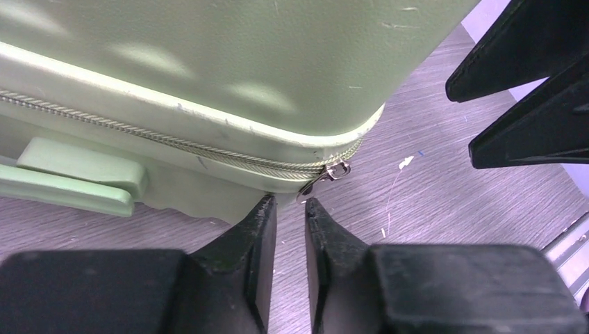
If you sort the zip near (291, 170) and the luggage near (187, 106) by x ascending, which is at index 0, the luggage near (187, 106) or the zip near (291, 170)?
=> the luggage
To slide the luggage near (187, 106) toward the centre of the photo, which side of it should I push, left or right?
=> left
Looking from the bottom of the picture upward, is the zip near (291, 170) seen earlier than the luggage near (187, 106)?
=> yes
